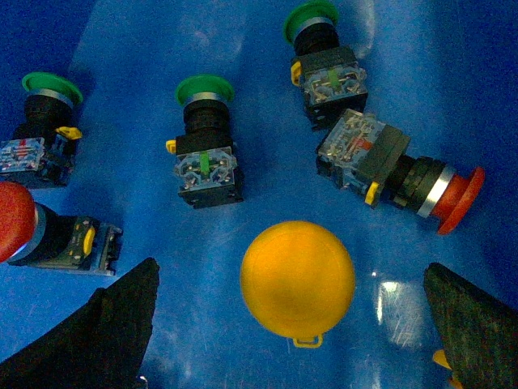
In the photo, does the red button near <420, 182> appear to the left of the hand? (Y/N) Answer: N.
Distance between end-effector fingertips and the yellow button near <297, 278>? Answer in cm. Answer: 0.5 cm.
Along the approach direction, how far is the red button near <420, 182> past the fingertips? Answer in cm. Answer: 5.9 cm.
